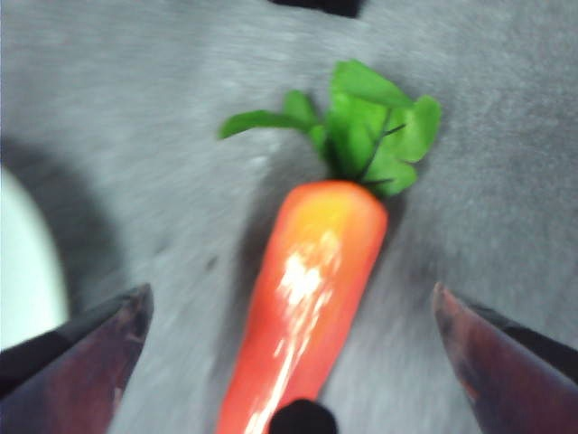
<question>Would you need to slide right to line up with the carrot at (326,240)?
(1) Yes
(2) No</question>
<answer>(1)</answer>
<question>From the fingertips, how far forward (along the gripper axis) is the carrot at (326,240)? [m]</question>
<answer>0.006 metres.</answer>
